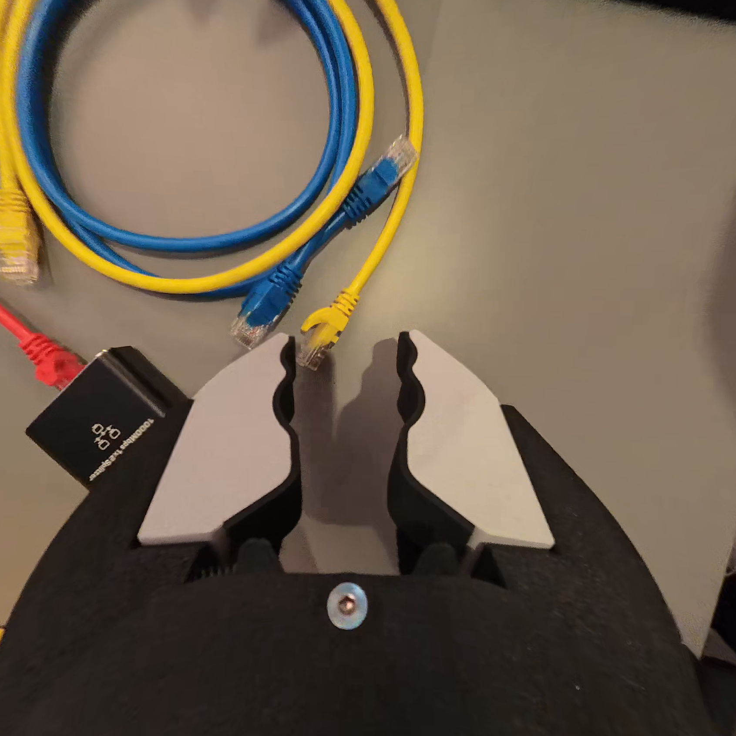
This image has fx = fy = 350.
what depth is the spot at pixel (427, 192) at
16.0 centimetres
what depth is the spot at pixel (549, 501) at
7.1 centimetres
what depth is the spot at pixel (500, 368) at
17.3 centimetres
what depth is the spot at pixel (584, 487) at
7.4 centimetres
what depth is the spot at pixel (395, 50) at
15.1 centimetres
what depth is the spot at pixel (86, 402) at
14.0 centimetres
